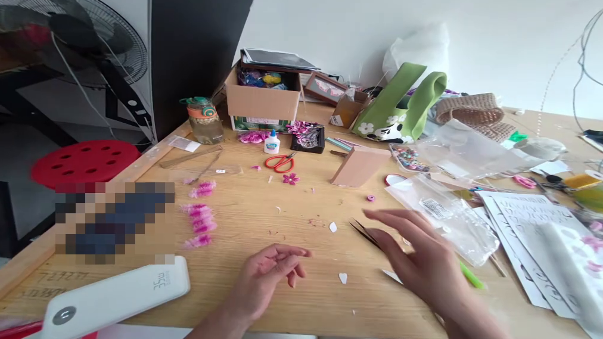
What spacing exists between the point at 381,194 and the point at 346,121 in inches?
14.75

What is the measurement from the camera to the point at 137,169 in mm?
411

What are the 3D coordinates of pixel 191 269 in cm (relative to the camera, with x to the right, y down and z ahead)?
(-17.9, 21.3, 29.4)

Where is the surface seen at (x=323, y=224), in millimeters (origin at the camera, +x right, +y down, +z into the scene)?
(45, 151, 392)

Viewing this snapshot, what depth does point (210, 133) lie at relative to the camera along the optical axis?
502mm

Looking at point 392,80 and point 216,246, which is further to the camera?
point 392,80

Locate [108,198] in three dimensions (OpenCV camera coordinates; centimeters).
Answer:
(-33.9, 6.7, 31.2)

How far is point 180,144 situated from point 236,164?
172 mm

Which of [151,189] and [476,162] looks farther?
[476,162]

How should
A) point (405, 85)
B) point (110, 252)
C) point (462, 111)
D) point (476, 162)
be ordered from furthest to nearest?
point (462, 111)
point (476, 162)
point (405, 85)
point (110, 252)

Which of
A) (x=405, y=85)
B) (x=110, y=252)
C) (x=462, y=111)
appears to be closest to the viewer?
(x=110, y=252)

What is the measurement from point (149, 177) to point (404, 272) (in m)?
0.507

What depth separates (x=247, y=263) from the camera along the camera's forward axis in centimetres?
26.0

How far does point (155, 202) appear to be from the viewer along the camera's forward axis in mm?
376

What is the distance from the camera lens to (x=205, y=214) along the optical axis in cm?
35.7

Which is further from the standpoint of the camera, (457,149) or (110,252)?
(457,149)

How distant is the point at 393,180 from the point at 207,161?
501 millimetres

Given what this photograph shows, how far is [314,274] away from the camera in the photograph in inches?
12.48

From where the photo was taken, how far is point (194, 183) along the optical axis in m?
0.419

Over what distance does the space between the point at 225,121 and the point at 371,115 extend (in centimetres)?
46.2

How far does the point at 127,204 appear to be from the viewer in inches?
13.25

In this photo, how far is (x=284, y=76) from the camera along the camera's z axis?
1.996 feet

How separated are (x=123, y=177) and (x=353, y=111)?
690mm
